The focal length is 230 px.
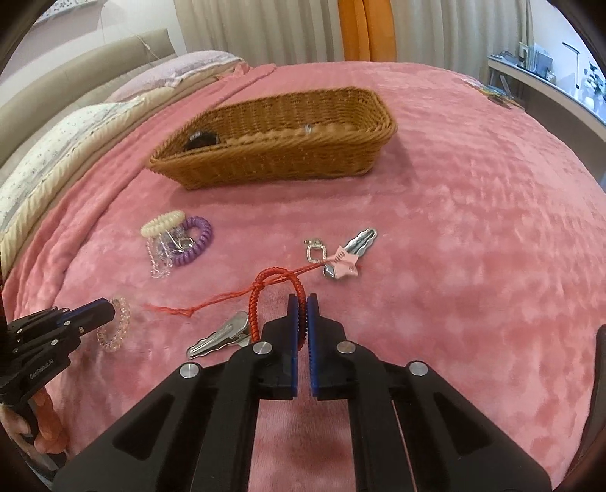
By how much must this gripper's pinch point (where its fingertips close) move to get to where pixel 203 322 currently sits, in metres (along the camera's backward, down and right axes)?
(-0.021, 0.018, -0.071)

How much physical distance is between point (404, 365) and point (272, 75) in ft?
3.761

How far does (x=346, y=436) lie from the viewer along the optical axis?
0.092 meters

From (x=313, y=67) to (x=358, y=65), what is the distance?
21.1 centimetres

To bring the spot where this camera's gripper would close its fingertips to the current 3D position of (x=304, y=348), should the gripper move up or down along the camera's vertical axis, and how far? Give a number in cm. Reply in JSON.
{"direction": "down", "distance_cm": 2.5}

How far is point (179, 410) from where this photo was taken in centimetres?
4.7

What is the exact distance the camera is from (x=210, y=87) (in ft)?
2.513

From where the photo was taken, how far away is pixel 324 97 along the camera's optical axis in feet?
0.967

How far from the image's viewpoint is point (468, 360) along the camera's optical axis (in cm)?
10.4

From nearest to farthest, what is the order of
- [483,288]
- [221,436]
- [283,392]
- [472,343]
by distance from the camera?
1. [221,436]
2. [283,392]
3. [472,343]
4. [483,288]

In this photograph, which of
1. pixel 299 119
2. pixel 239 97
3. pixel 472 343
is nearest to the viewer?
pixel 472 343

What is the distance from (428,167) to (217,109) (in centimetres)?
33.0

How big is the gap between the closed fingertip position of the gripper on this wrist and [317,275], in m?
0.039

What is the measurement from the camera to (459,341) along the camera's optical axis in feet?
0.370

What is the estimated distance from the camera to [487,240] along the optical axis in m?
0.154

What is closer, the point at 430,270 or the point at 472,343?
the point at 472,343

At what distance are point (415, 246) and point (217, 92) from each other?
86.4 cm

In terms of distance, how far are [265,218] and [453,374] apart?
19.4 centimetres

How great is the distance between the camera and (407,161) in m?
0.239

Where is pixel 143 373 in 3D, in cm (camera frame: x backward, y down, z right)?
(-12.5, 9.5, -11.8)

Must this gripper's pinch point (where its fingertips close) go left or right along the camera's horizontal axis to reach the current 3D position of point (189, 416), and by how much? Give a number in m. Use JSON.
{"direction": "left", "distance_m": 0.033}

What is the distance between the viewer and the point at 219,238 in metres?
0.203

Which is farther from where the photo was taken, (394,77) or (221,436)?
(394,77)

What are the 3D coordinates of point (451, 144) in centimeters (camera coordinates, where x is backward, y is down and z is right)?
(-25.7, -14.3, 21.0)

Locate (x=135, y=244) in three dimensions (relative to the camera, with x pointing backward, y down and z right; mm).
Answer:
(-221, -2, -192)

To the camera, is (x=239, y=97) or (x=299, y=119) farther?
(x=239, y=97)

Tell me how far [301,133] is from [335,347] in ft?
0.990
